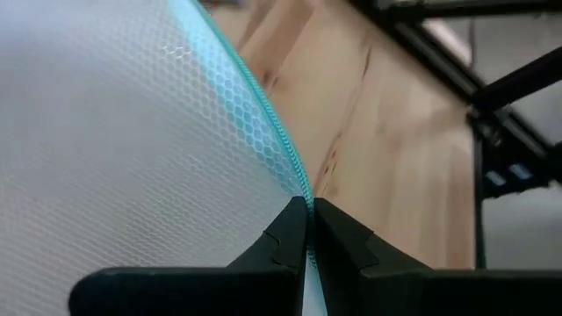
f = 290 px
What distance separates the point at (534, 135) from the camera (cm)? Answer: That's 52.6 cm.
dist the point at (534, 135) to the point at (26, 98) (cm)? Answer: Roughly 71.6 cm.
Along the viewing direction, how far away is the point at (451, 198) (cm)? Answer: The point at (451, 198) sits about 37.3 cm away.
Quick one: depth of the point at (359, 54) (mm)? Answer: It's roughly 392 mm from the lens.
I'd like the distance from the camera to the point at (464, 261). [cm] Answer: 33.8 cm from the camera.
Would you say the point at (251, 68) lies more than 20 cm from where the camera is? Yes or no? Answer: yes
